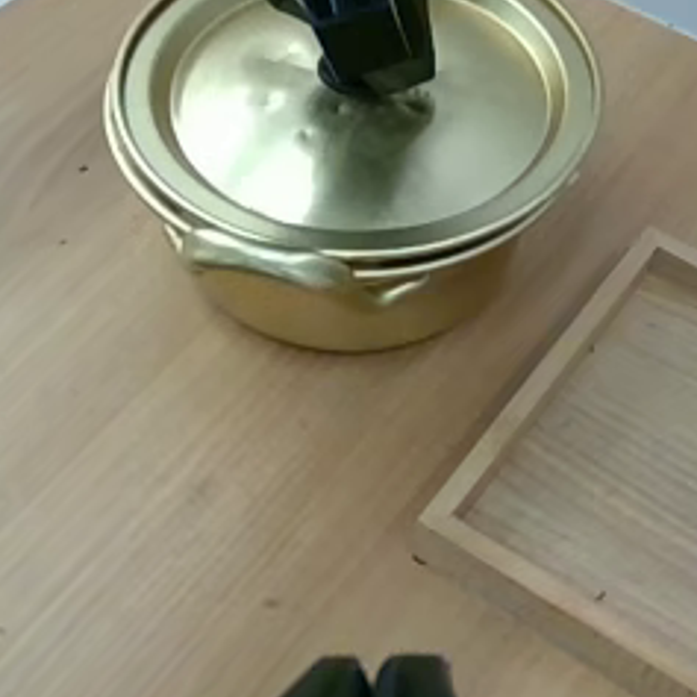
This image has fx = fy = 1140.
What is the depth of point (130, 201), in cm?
45.6
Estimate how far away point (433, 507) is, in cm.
36.4
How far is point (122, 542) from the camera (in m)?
0.371
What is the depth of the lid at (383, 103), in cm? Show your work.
Real size ~ 16.9 cm
Edges: (110, 119), (600, 92)
Apparent size = sqrt((600 - 110)**2 + (119 - 92)**2) = 491 px
Distance = focal length * real size / apparent size = 1140 * 16.9 / 491 = 39.2 cm
